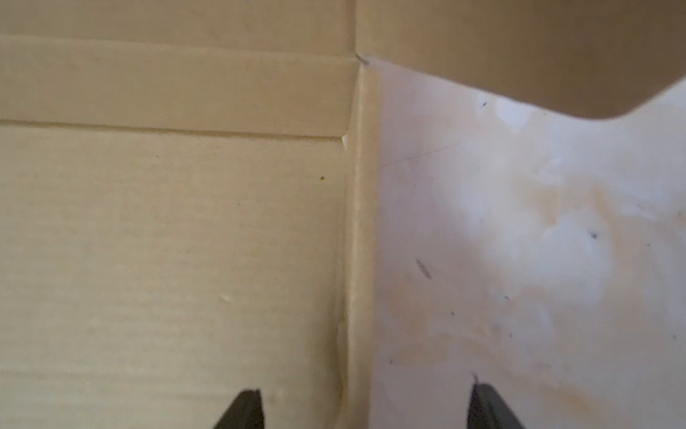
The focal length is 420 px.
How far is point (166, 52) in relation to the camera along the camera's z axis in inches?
3.56

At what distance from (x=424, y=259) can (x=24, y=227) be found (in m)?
0.13

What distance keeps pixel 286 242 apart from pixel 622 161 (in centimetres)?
11.5

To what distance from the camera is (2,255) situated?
0.14 meters

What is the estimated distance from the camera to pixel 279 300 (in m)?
0.13

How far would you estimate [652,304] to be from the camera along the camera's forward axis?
5.22 inches

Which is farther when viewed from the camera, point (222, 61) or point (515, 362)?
point (515, 362)

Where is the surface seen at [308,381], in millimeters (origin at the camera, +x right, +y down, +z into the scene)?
(-10, 46, 131)

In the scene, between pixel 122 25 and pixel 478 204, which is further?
pixel 478 204

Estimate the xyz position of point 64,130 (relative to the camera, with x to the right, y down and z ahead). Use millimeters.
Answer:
(-91, -26, 139)

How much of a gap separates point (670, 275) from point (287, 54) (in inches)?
5.38

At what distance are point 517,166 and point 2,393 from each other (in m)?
0.17

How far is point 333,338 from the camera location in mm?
132

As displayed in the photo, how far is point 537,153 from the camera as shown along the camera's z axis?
0.14 meters

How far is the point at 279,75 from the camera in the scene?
0.10 metres

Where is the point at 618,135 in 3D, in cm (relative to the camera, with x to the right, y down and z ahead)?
(9.5, -2.6, 13.8)

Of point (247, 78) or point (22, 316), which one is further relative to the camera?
point (22, 316)

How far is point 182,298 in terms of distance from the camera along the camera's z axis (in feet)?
0.44

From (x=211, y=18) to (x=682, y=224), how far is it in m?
0.15

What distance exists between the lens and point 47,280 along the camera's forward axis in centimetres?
13.4
